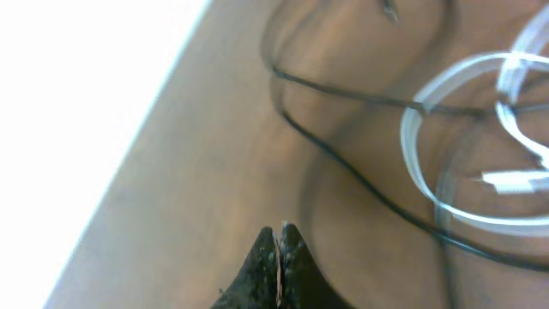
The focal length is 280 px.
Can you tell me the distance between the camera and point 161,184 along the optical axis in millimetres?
386

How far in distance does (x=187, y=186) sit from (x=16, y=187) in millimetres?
304

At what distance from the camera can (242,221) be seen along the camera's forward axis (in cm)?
27.6

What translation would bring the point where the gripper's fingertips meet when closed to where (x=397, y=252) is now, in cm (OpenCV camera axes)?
(8.4, 3.1, 9.0)

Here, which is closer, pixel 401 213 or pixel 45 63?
pixel 401 213

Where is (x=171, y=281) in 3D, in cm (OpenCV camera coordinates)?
(-11.4, 14.4, 31.2)

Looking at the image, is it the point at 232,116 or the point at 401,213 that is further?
the point at 232,116

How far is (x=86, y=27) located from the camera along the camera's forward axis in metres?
0.421

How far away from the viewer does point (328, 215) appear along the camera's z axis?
0.729ft

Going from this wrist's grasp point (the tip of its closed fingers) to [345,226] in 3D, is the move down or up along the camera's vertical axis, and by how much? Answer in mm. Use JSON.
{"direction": "down", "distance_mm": 21}

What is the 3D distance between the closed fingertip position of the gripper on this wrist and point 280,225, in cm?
15.5

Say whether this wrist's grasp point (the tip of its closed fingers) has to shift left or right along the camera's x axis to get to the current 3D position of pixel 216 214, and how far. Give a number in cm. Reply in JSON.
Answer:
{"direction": "left", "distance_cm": 6.0}

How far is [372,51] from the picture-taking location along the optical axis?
0.246 metres

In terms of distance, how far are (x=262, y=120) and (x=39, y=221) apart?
1.439 feet

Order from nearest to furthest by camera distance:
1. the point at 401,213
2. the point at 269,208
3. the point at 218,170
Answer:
the point at 401,213 < the point at 269,208 < the point at 218,170

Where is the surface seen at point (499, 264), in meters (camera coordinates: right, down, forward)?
(0.126, 0.062, 0.152)

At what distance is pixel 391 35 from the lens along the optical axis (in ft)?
0.784

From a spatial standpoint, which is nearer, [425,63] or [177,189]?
[425,63]

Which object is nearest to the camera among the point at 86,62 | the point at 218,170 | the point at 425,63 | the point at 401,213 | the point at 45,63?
the point at 401,213

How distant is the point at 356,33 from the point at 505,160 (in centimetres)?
16.4

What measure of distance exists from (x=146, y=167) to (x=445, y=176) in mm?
394

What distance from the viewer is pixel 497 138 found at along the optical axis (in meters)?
0.170

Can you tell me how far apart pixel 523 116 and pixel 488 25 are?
73 mm

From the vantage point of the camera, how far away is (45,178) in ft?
1.477

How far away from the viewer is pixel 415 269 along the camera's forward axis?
175mm

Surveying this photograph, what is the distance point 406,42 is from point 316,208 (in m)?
0.156

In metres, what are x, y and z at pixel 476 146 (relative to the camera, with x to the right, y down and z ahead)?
(0.131, -0.005, 0.176)
